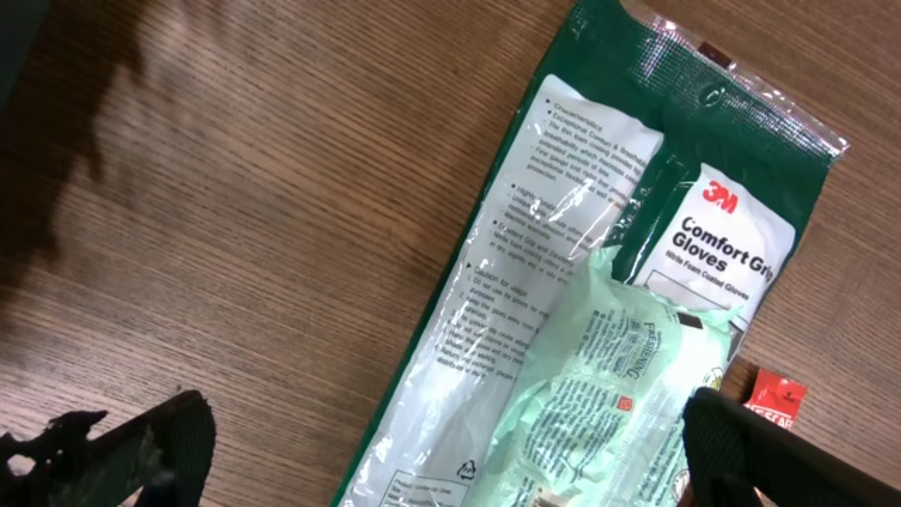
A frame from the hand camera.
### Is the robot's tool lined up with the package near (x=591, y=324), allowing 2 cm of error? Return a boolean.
False

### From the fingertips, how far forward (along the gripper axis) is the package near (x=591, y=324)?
5.6 cm.

